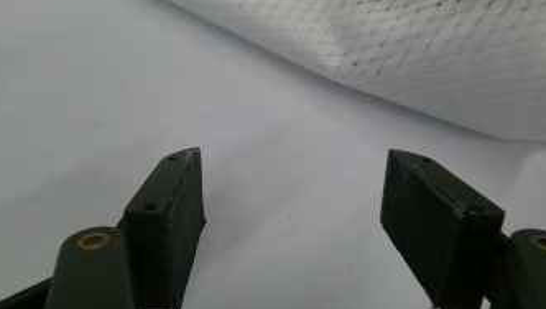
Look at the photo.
the spot at (288, 40) camera range (inches) = 7
viewer distance to the spot at (532, 66) (inches) = 6
the spot at (300, 155) range from camera (inches) = 6
the spot at (397, 68) distance from viewpoint (inches) = 7
